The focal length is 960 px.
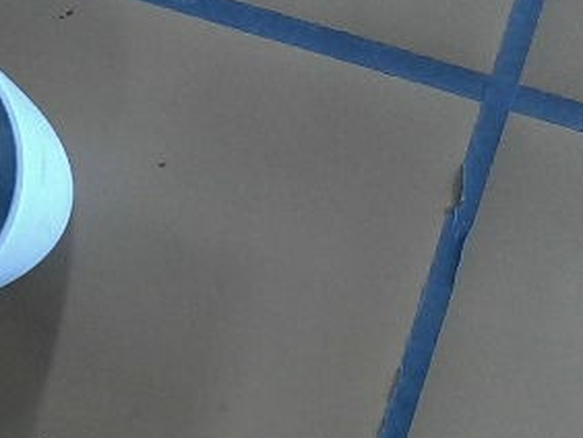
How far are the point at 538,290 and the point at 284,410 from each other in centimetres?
10.1

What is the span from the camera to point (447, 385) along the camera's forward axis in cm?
34.4

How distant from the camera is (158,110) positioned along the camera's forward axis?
34.8 cm

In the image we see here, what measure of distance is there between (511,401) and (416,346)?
0.040 metres

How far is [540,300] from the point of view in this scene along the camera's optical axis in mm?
345

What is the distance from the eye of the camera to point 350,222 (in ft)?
1.136

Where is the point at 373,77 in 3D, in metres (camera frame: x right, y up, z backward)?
(0.029, 0.051, -0.349)

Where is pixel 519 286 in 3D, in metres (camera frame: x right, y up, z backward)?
(0.082, -0.024, -0.345)

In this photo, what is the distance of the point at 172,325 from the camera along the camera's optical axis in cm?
34.5

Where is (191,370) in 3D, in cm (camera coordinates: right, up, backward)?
(-3.6, -5.5, -34.4)

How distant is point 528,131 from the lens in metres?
0.348

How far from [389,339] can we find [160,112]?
117mm

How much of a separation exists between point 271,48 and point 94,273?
10.4 cm

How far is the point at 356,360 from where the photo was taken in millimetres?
344

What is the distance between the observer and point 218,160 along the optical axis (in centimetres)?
34.7

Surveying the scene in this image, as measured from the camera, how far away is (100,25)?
0.349 meters

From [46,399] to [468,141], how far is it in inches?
7.06

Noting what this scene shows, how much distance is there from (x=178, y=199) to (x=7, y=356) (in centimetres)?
8.5
